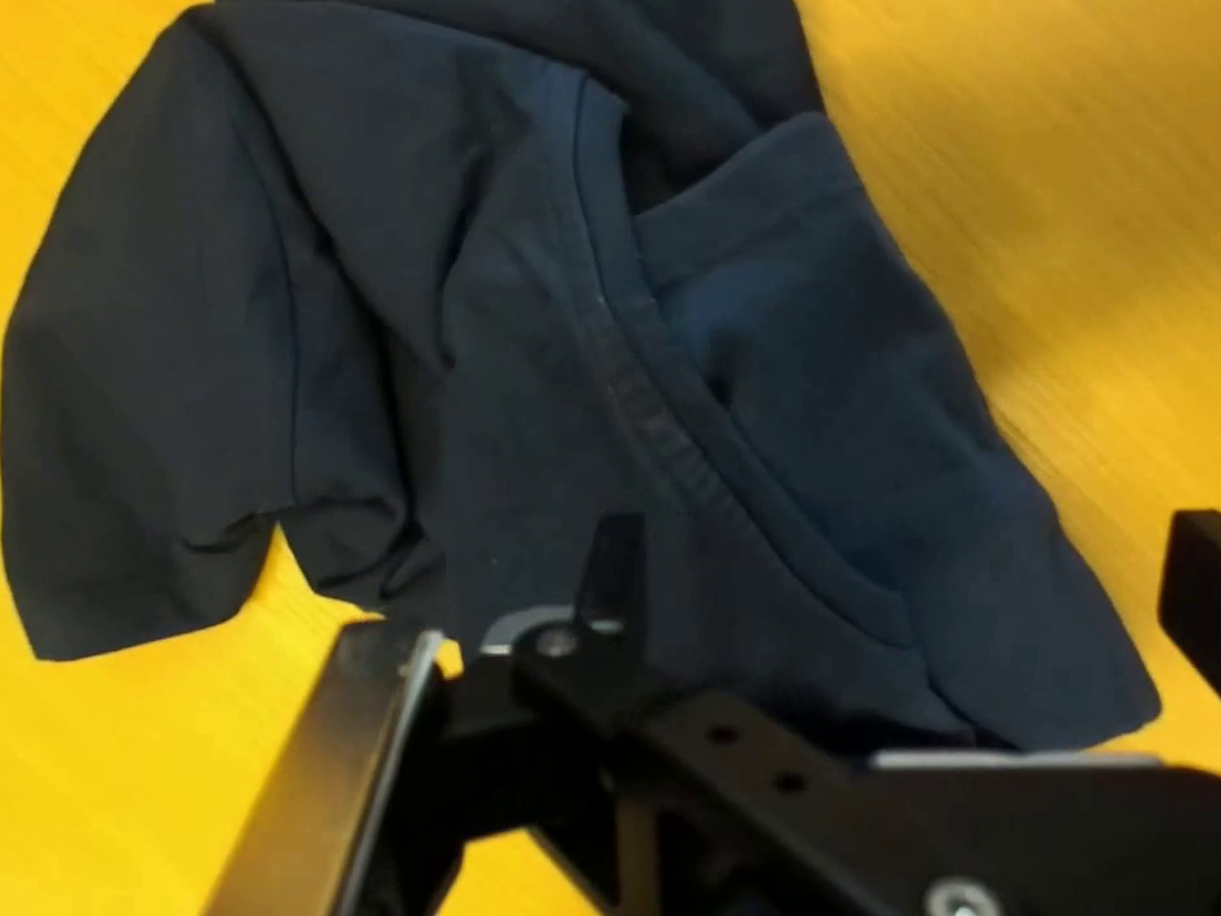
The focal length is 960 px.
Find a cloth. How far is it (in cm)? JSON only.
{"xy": [491, 318], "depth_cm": 23.4}
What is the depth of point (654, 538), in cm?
22.8
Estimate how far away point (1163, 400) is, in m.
0.271
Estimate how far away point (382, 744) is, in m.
0.095
